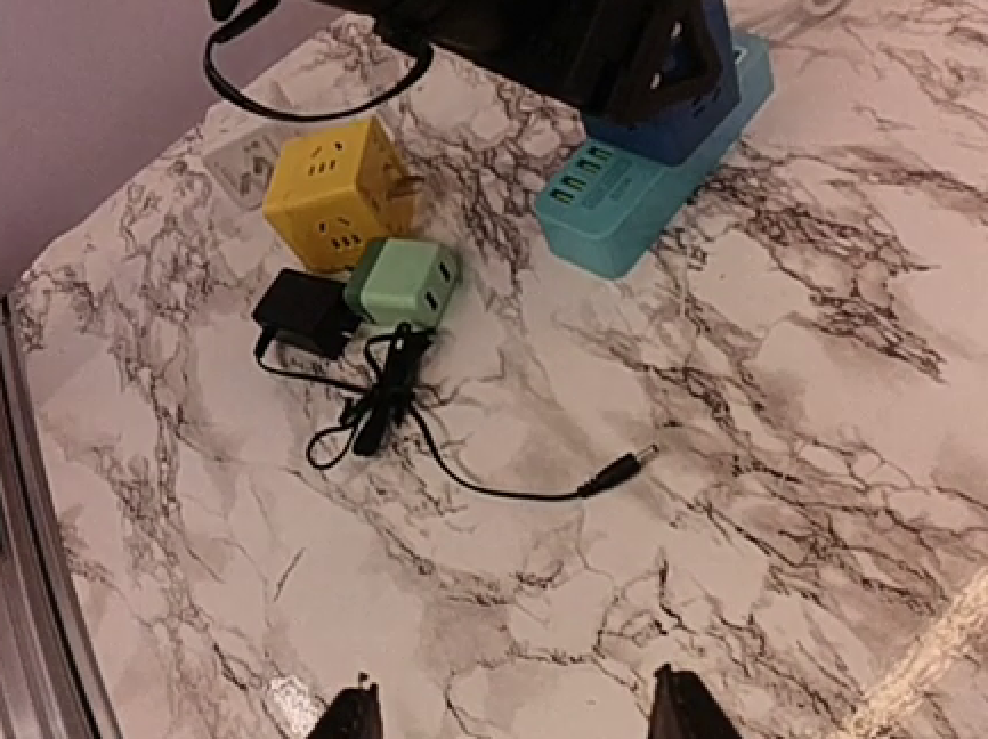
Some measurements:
<question>If the black adapter plug drifted to the left in the image, would it gain clearance from the teal power strip? Answer in JSON.</question>
<answer>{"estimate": "yes"}</answer>
<question>If the teal power strip stays put and the yellow cube socket at pixel (343, 192) is nudged so they touch, which way is the yellow cube socket at pixel (343, 192) nudged, left or right, as the camera sees it? Answer in JSON.</question>
<answer>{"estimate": "right"}</answer>
